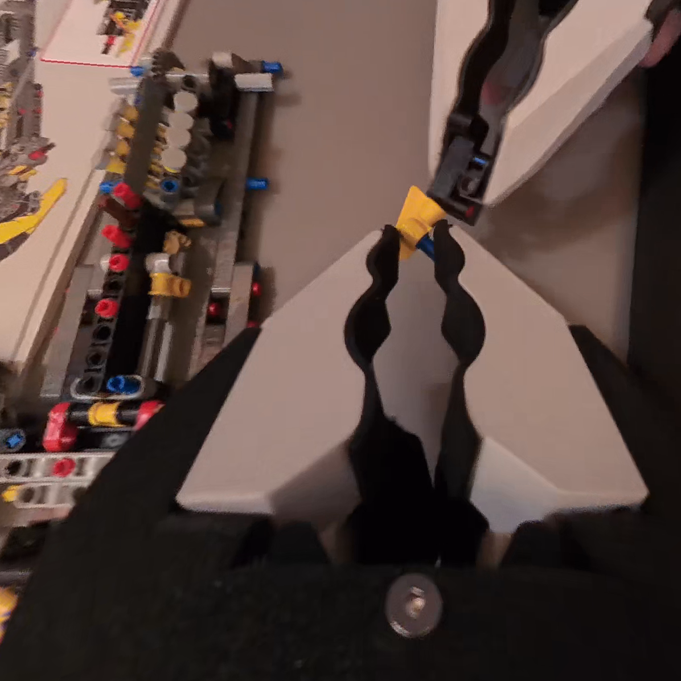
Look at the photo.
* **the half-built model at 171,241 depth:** 0.191 m
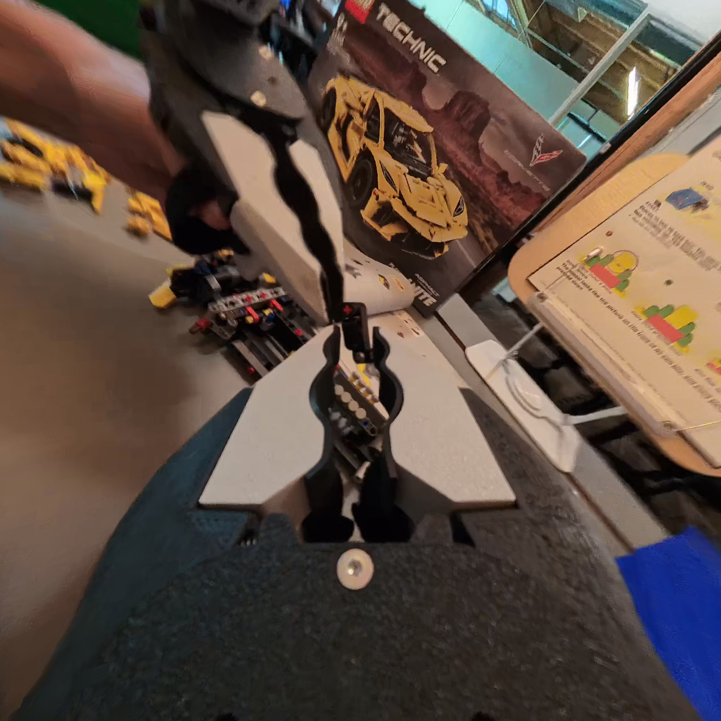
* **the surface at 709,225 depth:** 0.341 m
